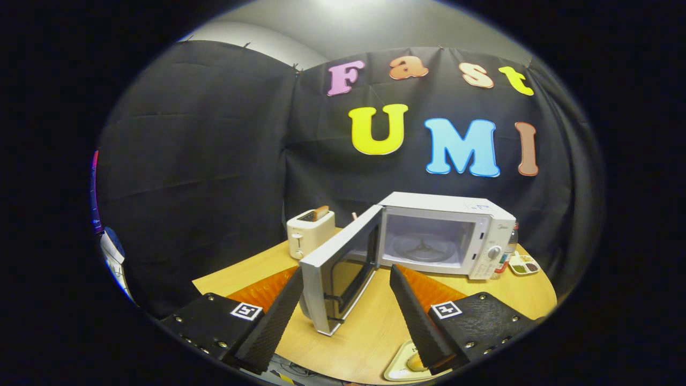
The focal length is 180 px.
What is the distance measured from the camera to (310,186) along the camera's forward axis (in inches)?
40.89

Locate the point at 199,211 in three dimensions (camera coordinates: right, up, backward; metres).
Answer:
(-0.696, -0.062, -0.602)

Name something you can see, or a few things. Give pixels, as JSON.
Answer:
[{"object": "round knob", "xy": [494, 252]}]

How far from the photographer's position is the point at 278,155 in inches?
39.54

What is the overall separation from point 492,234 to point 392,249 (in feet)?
1.125

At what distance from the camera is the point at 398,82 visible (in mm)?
725

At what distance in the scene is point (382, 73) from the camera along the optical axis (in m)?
0.752

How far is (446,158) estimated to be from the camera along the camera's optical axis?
0.698 meters

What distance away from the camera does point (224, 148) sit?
68.2cm

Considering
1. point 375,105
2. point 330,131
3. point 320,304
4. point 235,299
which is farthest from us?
point 330,131

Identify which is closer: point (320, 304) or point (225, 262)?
point (320, 304)

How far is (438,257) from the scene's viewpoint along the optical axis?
494 mm

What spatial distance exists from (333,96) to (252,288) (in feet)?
3.756

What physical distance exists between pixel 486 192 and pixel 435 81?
69.5cm

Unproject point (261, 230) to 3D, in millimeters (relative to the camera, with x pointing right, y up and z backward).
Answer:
(-515, -211, -945)

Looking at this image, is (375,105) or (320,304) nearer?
(320,304)

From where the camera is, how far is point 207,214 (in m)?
0.644

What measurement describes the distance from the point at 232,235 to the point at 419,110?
1.209 m
